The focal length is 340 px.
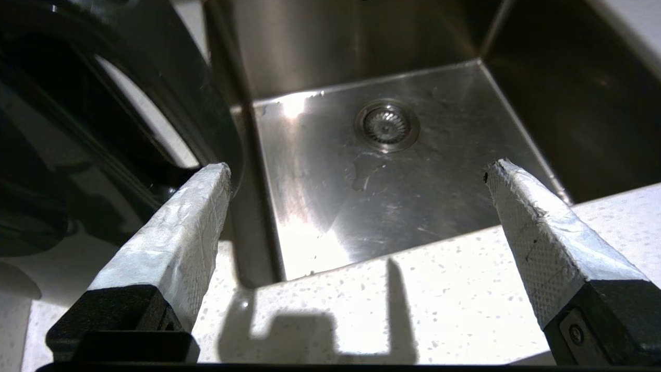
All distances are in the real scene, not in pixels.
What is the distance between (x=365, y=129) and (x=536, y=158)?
11.64 inches

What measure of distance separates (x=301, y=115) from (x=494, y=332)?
46.8cm

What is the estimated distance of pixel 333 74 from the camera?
0.614 metres

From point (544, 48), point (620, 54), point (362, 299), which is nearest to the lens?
point (362, 299)

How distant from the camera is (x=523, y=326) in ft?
0.810

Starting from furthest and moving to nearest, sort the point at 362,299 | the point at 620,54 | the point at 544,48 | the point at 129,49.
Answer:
1. the point at 544,48
2. the point at 620,54
3. the point at 362,299
4. the point at 129,49

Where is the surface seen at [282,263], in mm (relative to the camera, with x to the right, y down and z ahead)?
(-70, 113, 496)

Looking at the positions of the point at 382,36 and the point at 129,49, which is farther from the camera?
the point at 382,36

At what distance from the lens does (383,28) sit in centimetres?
56.4

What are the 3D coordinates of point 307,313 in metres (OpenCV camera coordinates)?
(-0.017, 0.095, 0.250)

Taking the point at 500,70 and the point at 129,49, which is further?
the point at 500,70

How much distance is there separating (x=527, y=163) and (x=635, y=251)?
12.71 inches

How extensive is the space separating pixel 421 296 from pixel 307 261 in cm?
26.7

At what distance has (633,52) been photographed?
1.338 feet

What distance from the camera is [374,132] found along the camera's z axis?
1.979ft

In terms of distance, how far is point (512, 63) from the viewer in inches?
23.67

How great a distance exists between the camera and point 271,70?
0.570 m

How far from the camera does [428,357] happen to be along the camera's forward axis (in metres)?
0.236

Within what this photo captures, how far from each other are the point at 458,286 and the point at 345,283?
87mm

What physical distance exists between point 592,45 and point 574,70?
0.039 meters

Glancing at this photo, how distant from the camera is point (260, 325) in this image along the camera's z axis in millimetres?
245

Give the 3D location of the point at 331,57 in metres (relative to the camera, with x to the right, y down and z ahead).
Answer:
(0.002, -0.220, 0.583)

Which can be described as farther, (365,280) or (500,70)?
(500,70)
